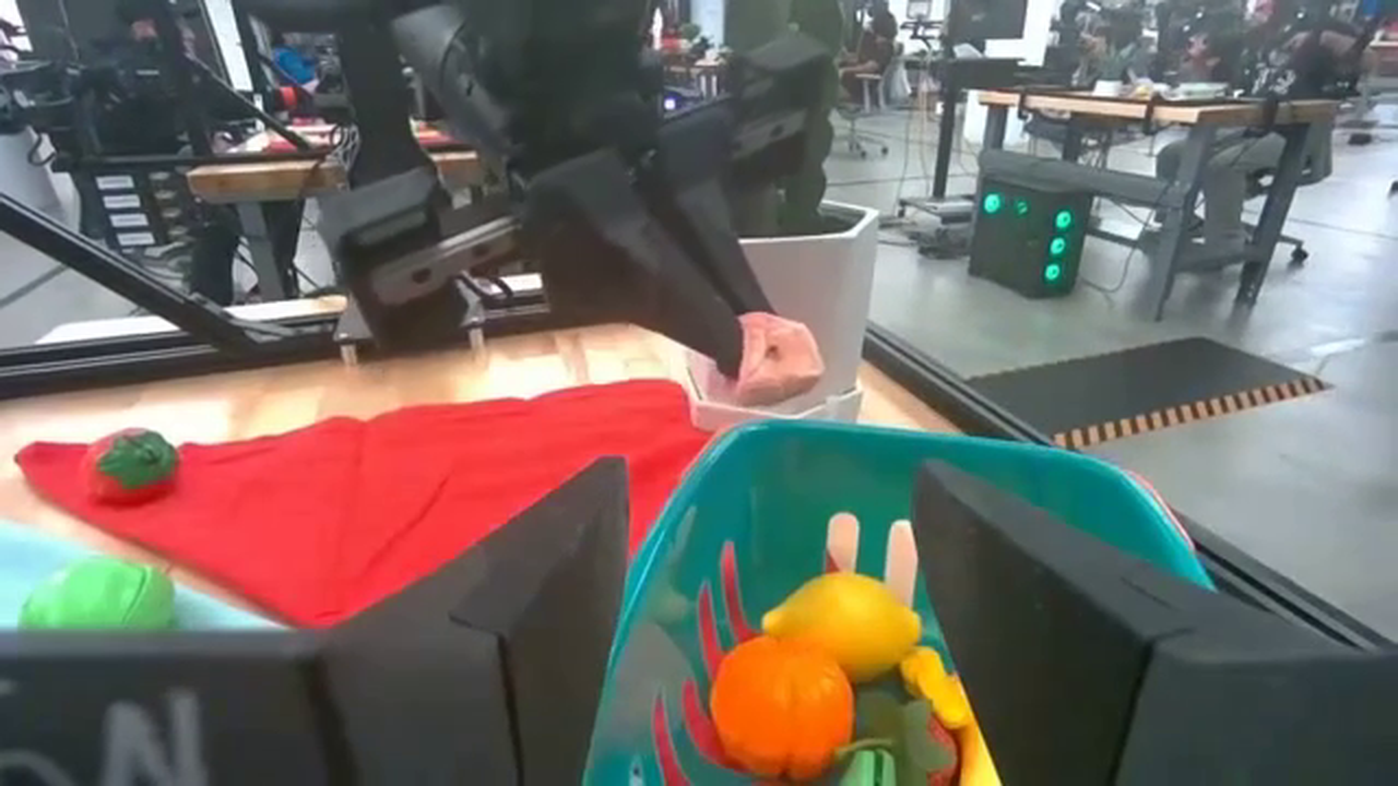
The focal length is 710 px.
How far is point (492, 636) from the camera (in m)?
0.059
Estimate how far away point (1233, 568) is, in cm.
33.7
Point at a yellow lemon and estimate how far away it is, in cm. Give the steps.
Position in the image: (859, 623)
Edges: (795, 592), (912, 653)
Span in pixels = √((912 - 795)² + (653 - 592)²) = 132 px
Actual span ≈ 5.0 cm
Depth = focal length × actual span / span in pixels = 710 × 5.0 / 132 = 26.9 cm
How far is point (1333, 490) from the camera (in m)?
1.869
